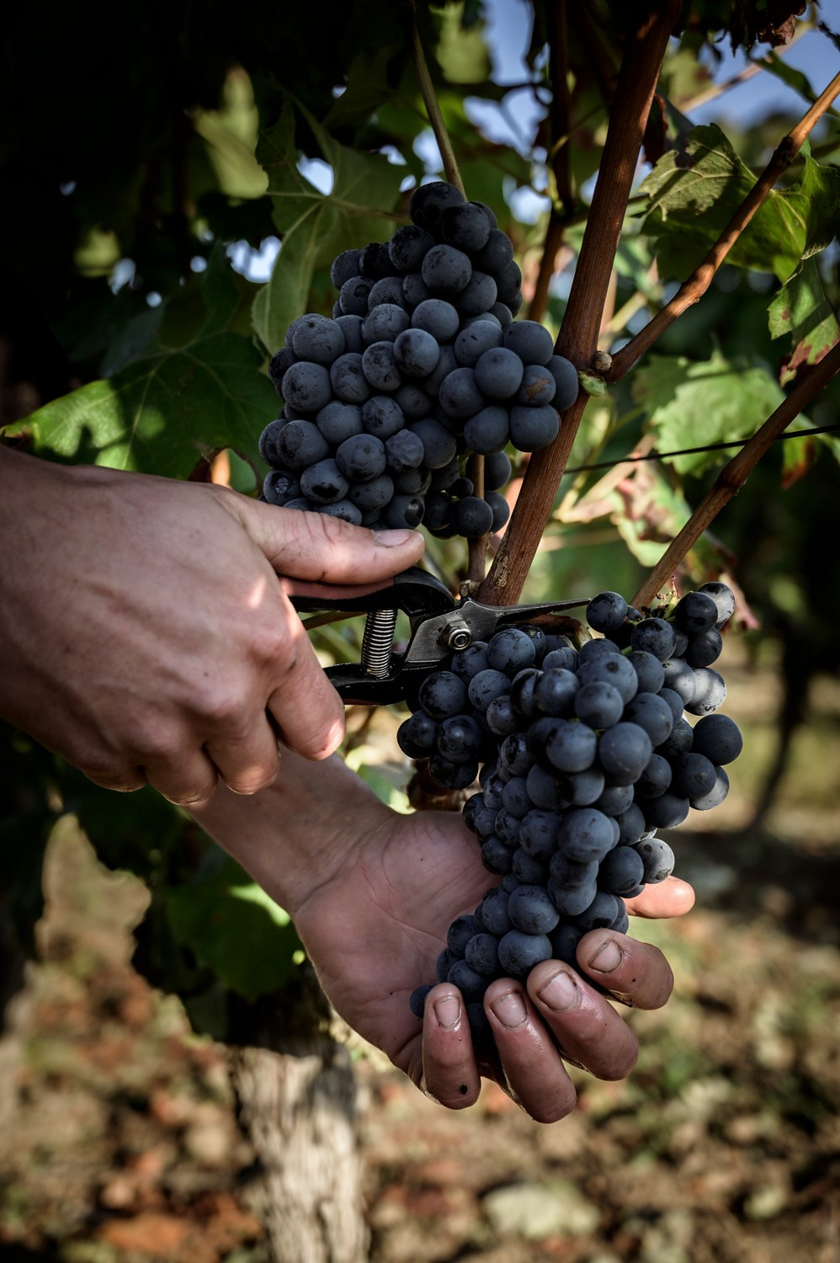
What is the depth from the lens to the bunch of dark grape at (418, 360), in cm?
35.5
